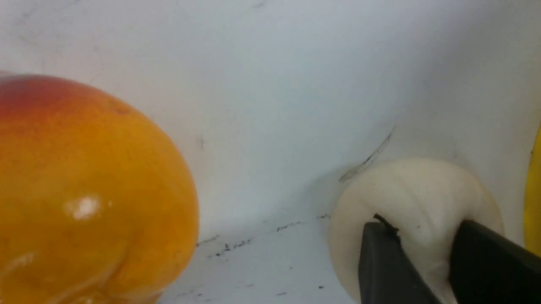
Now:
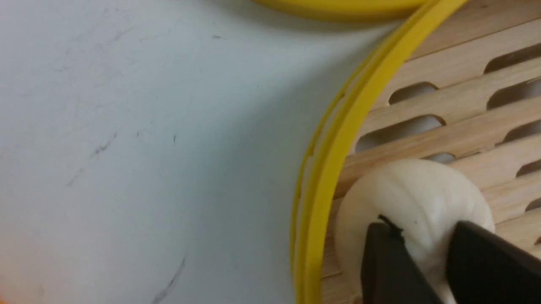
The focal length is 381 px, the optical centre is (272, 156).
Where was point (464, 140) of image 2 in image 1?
out of view
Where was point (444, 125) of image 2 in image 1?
out of view
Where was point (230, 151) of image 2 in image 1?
out of view
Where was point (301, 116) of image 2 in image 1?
out of view
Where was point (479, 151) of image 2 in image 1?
out of view
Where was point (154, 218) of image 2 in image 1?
[371, 65]
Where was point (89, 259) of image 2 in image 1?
[274, 106]
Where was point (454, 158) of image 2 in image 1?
out of view
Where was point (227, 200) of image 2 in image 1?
[480, 58]
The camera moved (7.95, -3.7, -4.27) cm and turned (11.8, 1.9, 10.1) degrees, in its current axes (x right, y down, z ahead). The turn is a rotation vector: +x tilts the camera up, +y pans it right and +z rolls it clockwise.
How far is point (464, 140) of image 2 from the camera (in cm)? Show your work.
In image 1: out of view, so can't triangulate
Depth ≈ 14.0 cm
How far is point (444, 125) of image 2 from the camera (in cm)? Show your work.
In image 1: out of view, so can't triangulate
Depth ≈ 14.0 cm
